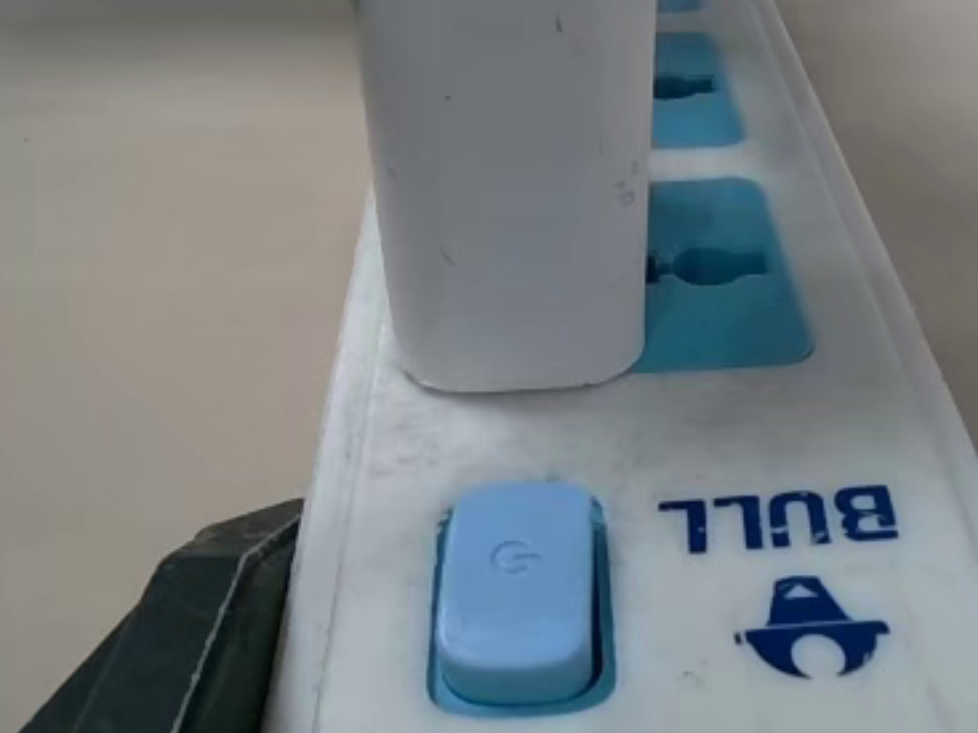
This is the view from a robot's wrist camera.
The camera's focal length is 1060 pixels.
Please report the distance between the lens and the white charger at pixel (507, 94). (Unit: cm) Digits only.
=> 7.3
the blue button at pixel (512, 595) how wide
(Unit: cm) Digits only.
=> 1.0
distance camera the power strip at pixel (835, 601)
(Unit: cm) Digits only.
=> 7.1
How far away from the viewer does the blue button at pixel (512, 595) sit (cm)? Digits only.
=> 6.8
